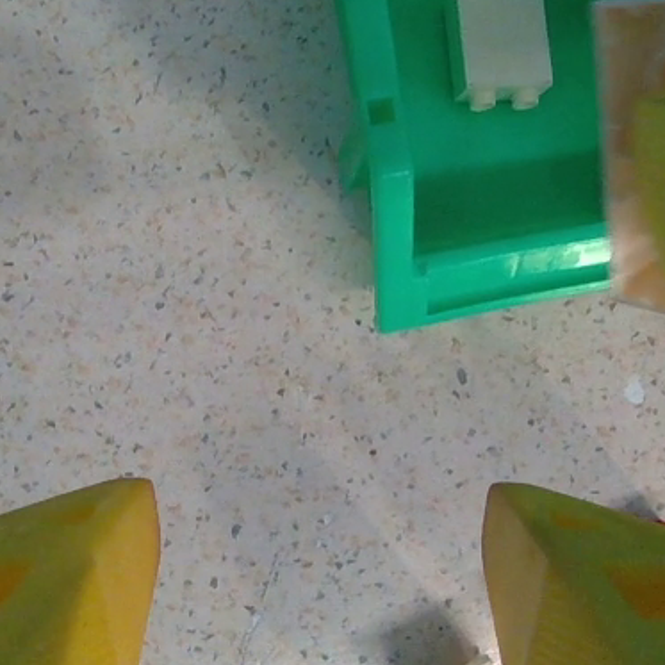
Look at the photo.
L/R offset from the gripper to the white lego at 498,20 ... Right 6.1 cm.
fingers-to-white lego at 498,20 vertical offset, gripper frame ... Up 3.9 cm.
